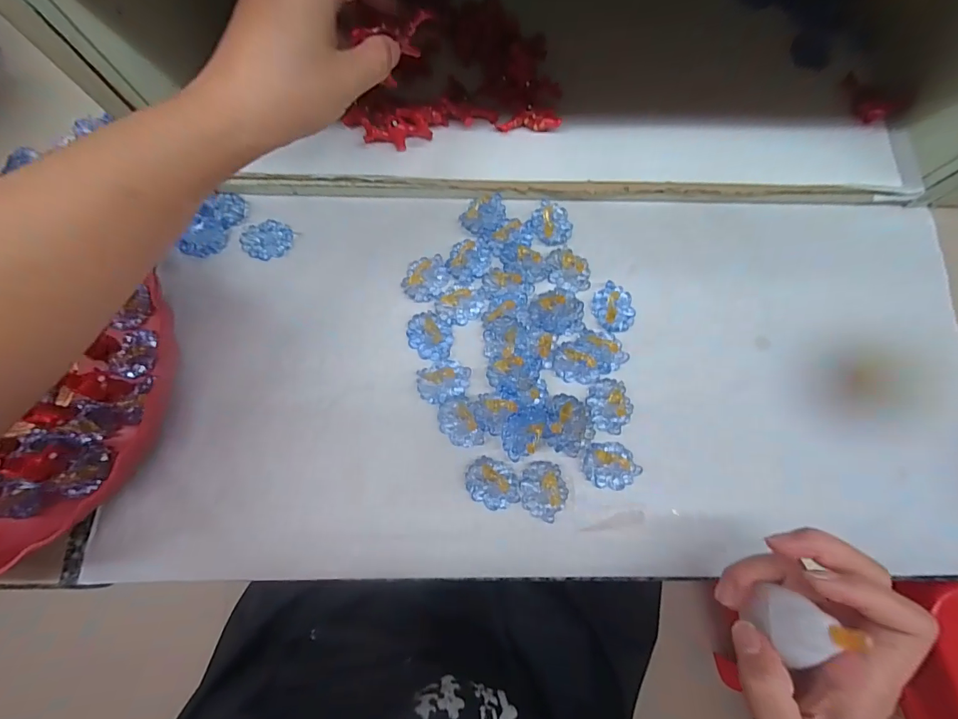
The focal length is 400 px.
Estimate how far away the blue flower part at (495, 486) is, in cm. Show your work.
Edge pixels: (465, 483), (519, 483)
Physical span ≈ 3.6 cm
Apparent span = 519 − 465 = 54 px
Depth = focal length × physical span ÷ apparent span = 400 × 3.6 ÷ 54 = 26.7 cm
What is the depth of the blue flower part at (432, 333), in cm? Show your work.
Edge pixels: (429, 311), (429, 360)
Physical span ≈ 3.5 cm
Apparent span = 360 − 311 = 49 px
Depth = focal length × physical span ÷ apparent span = 400 × 3.5 ÷ 49 = 28.6 cm
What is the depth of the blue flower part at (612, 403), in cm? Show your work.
Edge pixels: (609, 378), (609, 433)
Physical span ≈ 3.9 cm
Apparent span = 433 − 378 = 55 px
Depth = focal length × physical span ÷ apparent span = 400 × 3.9 ÷ 55 = 28.4 cm
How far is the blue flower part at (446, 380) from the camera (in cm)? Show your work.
Edge pixels: (416, 382), (469, 382)
Physical span ≈ 3.7 cm
Apparent span = 469 − 416 = 53 px
Depth = focal length × physical span ÷ apparent span = 400 × 3.7 ÷ 53 = 27.9 cm
